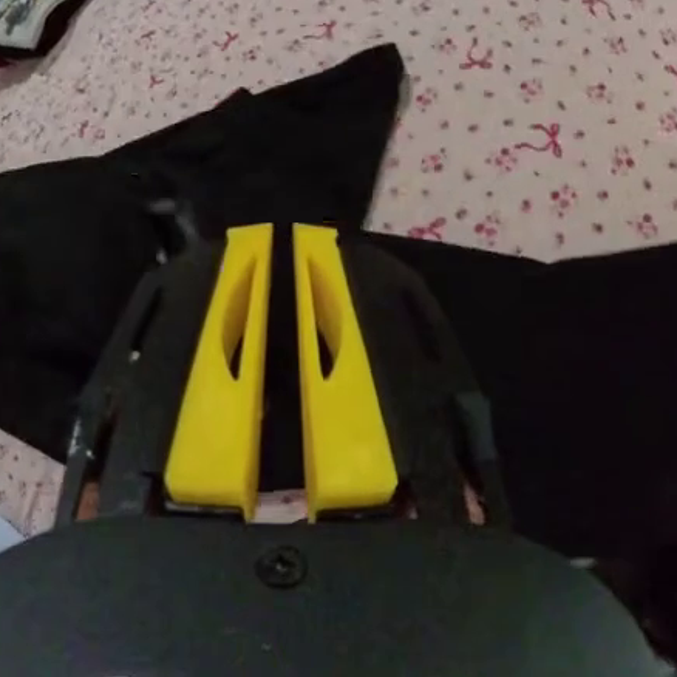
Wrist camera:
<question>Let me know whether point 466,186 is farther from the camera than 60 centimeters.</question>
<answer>No</answer>
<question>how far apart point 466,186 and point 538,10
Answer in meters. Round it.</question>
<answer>0.16 meters</answer>
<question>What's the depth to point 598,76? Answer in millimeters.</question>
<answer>222 millimeters</answer>
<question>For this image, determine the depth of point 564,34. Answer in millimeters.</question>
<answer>231 millimeters</answer>
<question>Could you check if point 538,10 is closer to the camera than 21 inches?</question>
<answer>Yes</answer>
